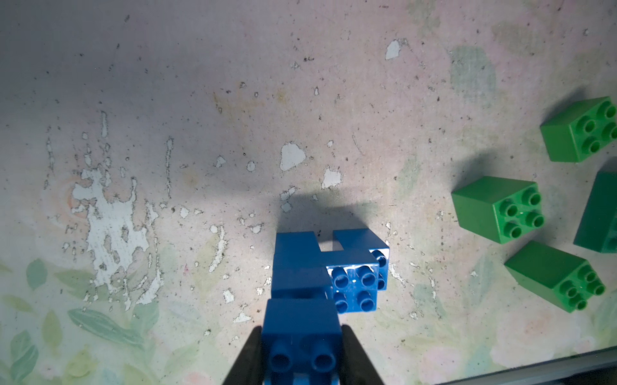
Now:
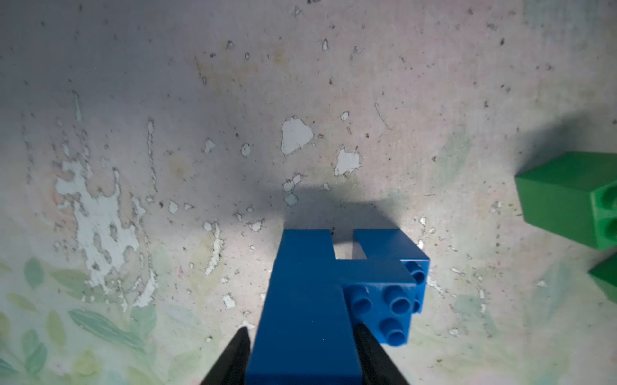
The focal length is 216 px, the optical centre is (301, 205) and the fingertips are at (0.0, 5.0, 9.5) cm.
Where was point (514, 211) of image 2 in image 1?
[452, 218]
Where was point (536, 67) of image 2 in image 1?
[460, 118]
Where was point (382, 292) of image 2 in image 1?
[356, 272]
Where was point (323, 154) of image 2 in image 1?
[313, 172]
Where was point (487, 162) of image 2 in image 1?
[432, 181]
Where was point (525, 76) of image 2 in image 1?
[454, 123]
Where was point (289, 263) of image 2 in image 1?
[286, 254]
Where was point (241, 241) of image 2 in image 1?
[243, 242]
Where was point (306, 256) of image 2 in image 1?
[302, 250]
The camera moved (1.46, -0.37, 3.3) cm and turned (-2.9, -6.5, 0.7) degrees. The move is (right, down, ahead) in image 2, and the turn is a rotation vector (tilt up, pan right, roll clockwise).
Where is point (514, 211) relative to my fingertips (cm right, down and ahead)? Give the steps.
In image 1: (452, 218)
Lens distortion: small
Without the rotation = (452, 218) rotated by (2.9, 6.5, -0.7) degrees = (492, 206)
Parallax in x = 492 - 514 = -22 px
Pixels from centre = 492 - 301 = 191 px
Depth = (focal length * move right - pixels from centre * move ahead) / parallax = (216 * 1.46 - 191 * 3.3) / (-22) = (315.36 - 630.3) / (-22) = -314.94 / (-22) = 14.3 cm
Right of the camera = (x - centre x) * depth / focal length = (514 - 301) * 14.3 / 216 = 14.1 cm
Down from the camera = (y - centre y) * depth / focal length = (211 - 205) * 14.3 / 216 = 0.4 cm
Offset = (right, down, depth) - fingertips = (14.1, 0.4, 14.3) - (0.0, 5.0, 9.5) = (14.1, -4.6, 4.8) cm
Between the fingers? no
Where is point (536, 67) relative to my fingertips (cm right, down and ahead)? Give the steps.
In image 1: (460, 118)
Lens distortion: small
Without the rotation = (460, 118) rotated by (2.9, 6.5, -0.7) degrees = (505, 93)
Parallax in x = 505 - 536 = -31 px
Pixels from centre = 505 - 301 = 204 px
Depth = (focal length * move right - pixels from centre * move ahead) / parallax = (216 * 1.46 - 204 * 3.3) / (-31) = (315.36 - 673.2) / (-31) = -357.84 / (-31) = 11.5 cm
Right of the camera ~ 12.4 cm
Down from the camera ~ -6.9 cm
Offset = (right, down, depth) - fingertips = (12.4, -6.9, 11.5) - (0.0, 5.0, 9.5) = (12.4, -11.9, 2.0) cm
Between the fingers? no
